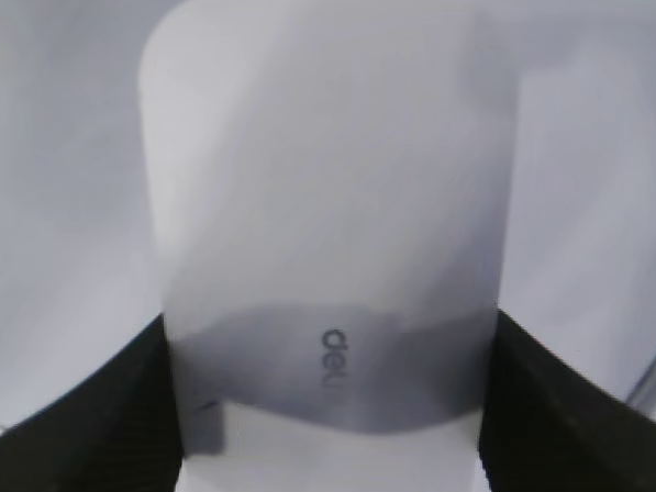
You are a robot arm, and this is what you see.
Measure the point located at (335,178) to pixel (128,8), straight line.
14.5 centimeters.
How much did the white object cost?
The photo doesn't show its price, so I can't tell.
How far off is pixel (112,9) from whoever took this picture?
18.9 centimeters.
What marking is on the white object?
Small grey lettering
Pixel (579,43) is how far from the camera?
24.3 centimeters.
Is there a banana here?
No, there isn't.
how far away is the point located at (335,178) from the camera in this shot
8.8 centimeters.
